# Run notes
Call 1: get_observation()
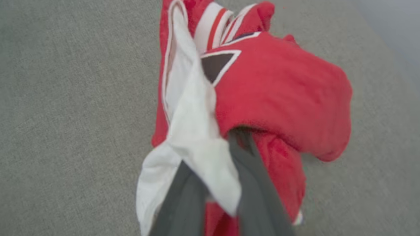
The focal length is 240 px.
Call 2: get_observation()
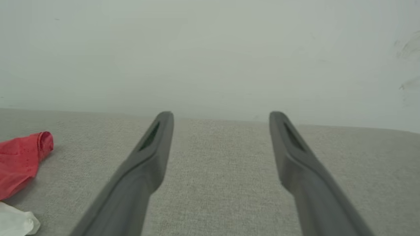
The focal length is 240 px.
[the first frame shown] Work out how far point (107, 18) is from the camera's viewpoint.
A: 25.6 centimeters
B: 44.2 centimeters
A: 25.6 centimeters

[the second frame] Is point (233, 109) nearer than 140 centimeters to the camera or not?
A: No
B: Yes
B: Yes

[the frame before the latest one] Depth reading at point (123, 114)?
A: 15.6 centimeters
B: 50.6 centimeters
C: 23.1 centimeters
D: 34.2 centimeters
C: 23.1 centimeters

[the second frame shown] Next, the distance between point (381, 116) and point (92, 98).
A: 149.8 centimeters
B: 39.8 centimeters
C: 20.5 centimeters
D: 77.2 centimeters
D: 77.2 centimeters

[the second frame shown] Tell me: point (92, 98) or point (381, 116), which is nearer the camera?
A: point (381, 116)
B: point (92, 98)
A: point (381, 116)

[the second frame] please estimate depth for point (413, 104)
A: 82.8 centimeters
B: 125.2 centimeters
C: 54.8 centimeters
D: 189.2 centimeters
C: 54.8 centimeters

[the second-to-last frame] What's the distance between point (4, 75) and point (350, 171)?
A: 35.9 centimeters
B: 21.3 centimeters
A: 35.9 centimeters

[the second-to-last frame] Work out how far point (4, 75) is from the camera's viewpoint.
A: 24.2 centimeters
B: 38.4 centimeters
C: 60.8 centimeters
A: 24.2 centimeters

